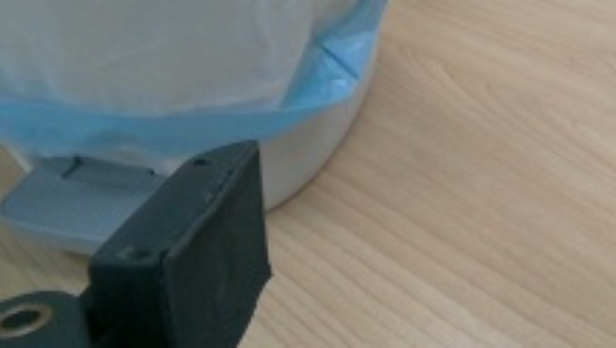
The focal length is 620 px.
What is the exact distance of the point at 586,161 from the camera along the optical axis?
0.910ft

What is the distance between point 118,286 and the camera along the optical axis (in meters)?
0.07

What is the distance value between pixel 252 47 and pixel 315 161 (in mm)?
89

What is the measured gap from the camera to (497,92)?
0.32 meters

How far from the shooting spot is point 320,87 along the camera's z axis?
0.24 m

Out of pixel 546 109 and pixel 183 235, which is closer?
pixel 183 235

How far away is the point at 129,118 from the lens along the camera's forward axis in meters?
0.23

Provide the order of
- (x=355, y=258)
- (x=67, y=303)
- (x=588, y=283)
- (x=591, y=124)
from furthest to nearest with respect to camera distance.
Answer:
(x=591, y=124), (x=355, y=258), (x=588, y=283), (x=67, y=303)

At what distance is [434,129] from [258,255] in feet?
0.73

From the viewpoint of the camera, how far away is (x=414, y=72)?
1.146 feet

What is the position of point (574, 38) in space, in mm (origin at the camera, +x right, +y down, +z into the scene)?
(160, -81, 348)

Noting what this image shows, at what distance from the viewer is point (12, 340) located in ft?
0.22

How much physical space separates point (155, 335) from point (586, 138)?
26.6cm

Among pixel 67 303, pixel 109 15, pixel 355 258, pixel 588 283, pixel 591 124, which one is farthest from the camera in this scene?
pixel 591 124

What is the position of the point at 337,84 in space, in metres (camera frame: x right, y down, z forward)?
(0.012, -0.035, 0.239)

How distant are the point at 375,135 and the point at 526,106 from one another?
81 millimetres

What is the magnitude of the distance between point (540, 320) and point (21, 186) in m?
0.22

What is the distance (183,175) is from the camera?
0.308 ft

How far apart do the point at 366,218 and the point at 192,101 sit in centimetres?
9.4

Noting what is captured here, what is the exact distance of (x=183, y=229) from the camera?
0.08 metres

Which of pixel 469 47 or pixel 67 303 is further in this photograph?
pixel 469 47

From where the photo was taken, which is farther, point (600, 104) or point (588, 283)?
point (600, 104)

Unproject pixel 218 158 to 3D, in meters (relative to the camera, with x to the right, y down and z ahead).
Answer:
(-0.013, -0.003, 0.098)
